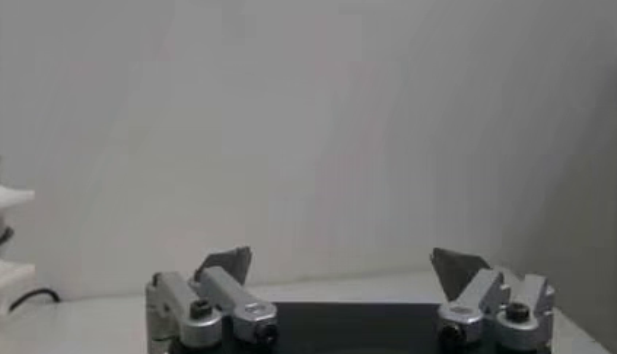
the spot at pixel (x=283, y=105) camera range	66.8 cm
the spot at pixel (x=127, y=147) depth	68.2 cm
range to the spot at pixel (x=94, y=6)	65.7 cm
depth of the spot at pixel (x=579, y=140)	66.8 cm
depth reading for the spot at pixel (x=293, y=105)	66.8 cm
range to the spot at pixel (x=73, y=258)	70.4 cm
